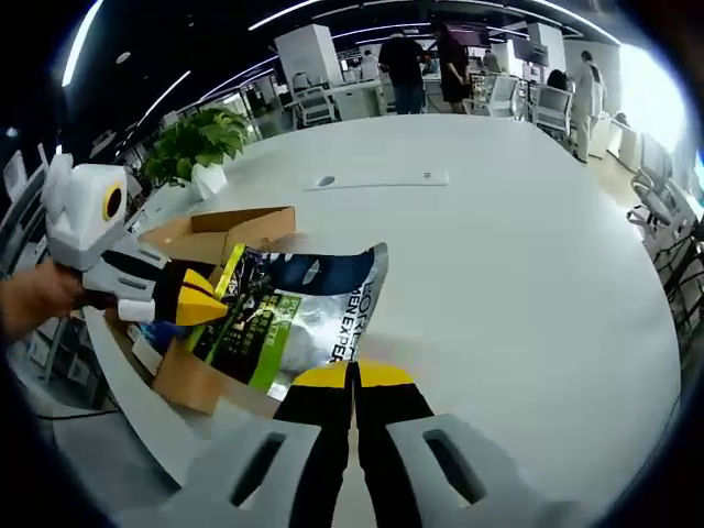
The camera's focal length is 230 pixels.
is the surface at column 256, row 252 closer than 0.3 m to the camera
yes
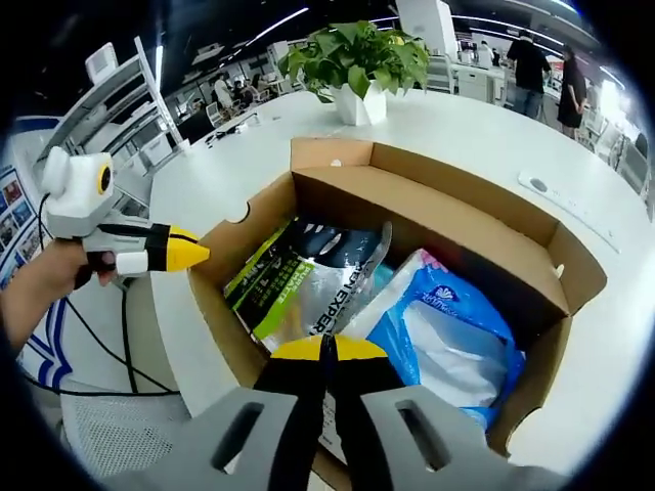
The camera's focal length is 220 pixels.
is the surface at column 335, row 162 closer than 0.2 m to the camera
no
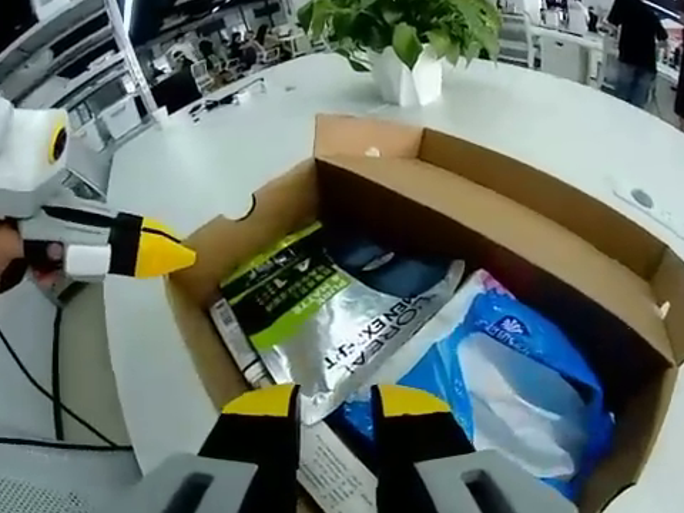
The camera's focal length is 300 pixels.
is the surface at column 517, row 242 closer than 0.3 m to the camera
yes
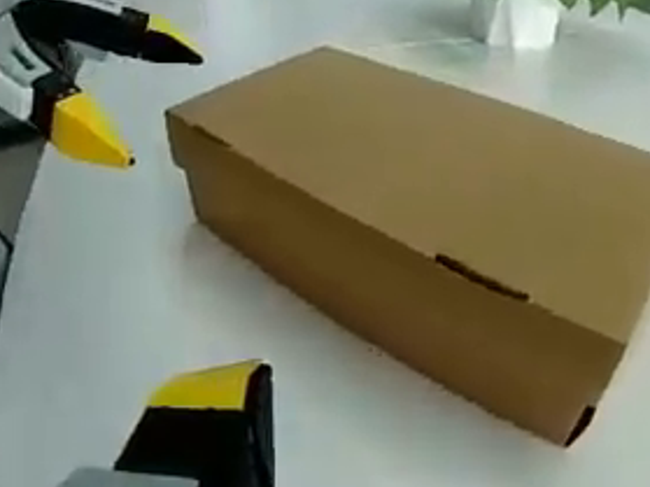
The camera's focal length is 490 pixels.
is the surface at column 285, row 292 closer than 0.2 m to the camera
no
